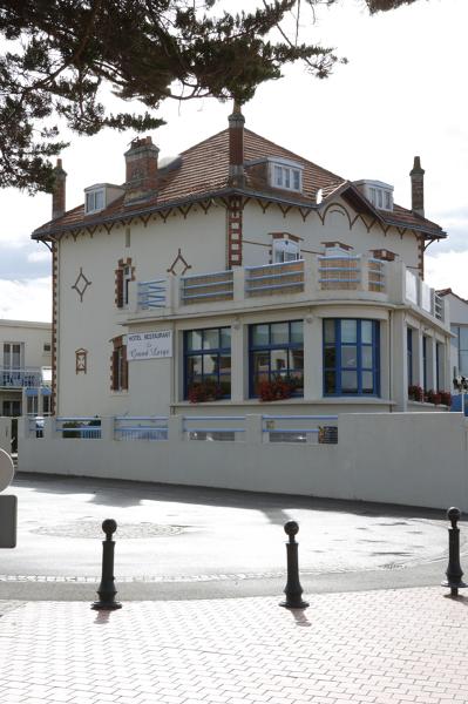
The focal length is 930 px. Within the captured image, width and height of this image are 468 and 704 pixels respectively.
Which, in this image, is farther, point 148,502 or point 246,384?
point 246,384

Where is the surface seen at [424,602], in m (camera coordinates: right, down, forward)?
(1.95, 2.57, 9.53)

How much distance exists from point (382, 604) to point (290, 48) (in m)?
6.69

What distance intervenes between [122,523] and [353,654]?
9.41m

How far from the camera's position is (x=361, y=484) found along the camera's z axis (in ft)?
69.2

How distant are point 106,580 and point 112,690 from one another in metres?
2.85

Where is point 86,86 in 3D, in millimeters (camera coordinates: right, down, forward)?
(-2027, -3643, 12758)

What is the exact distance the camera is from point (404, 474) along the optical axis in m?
20.2

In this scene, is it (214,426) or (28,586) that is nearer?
(28,586)

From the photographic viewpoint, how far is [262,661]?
7.09 m

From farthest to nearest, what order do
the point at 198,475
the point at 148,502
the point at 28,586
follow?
the point at 198,475 > the point at 148,502 > the point at 28,586

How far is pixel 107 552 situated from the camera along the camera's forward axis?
29.7 ft

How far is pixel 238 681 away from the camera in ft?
21.4

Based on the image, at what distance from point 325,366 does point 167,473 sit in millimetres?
5550

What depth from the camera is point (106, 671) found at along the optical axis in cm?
672

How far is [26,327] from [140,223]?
23.9m

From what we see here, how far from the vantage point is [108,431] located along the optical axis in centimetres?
2705

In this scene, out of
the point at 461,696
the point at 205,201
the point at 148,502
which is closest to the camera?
the point at 461,696

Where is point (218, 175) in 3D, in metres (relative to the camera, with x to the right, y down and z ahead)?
(-0.55, -6.33, 33.34)

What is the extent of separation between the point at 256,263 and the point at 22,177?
754 inches

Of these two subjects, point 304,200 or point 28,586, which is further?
point 304,200

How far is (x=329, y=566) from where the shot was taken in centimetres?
1198

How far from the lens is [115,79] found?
12156mm
